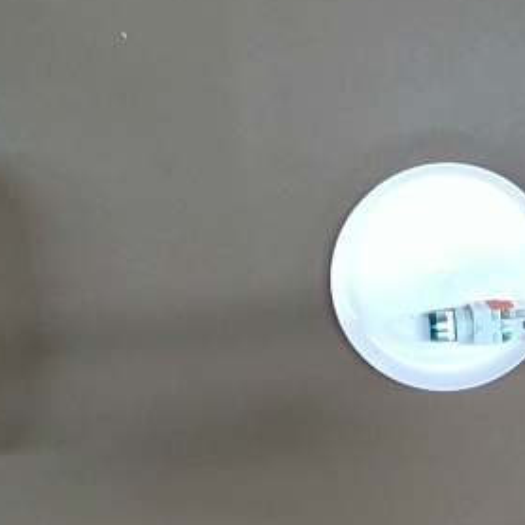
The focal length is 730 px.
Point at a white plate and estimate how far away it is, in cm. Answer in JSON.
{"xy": [446, 237], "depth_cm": 59.6}
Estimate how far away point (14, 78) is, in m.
0.585
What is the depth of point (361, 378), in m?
0.620
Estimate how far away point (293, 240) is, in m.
0.602
